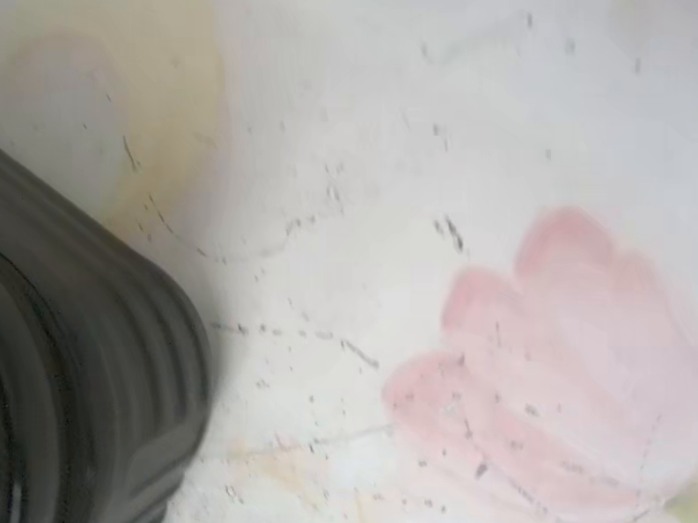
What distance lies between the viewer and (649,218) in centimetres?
22.8

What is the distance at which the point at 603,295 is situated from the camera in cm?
23.0

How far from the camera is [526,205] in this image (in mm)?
238

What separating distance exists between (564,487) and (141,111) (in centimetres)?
24.1

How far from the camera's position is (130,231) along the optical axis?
0.947 ft

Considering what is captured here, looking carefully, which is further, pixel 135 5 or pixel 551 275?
pixel 135 5

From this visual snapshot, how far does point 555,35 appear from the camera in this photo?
0.239 m

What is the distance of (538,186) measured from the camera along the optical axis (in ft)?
0.779

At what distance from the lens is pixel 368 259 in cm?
25.3

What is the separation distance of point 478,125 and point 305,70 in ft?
0.250

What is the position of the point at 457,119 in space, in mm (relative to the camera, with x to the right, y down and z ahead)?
(39, -50, 246)

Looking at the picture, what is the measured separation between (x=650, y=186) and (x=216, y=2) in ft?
0.635

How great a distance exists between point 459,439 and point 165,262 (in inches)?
6.05

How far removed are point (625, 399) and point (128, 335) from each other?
174mm

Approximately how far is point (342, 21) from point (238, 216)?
89mm

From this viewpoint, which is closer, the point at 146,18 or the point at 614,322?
the point at 614,322

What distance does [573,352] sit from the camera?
0.760ft

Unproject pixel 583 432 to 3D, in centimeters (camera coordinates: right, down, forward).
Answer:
(8.1, 5.8, 22.9)

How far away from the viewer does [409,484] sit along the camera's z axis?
24.4cm

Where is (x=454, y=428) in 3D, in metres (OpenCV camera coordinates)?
(0.039, 0.062, 0.240)

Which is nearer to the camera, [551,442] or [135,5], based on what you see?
[551,442]
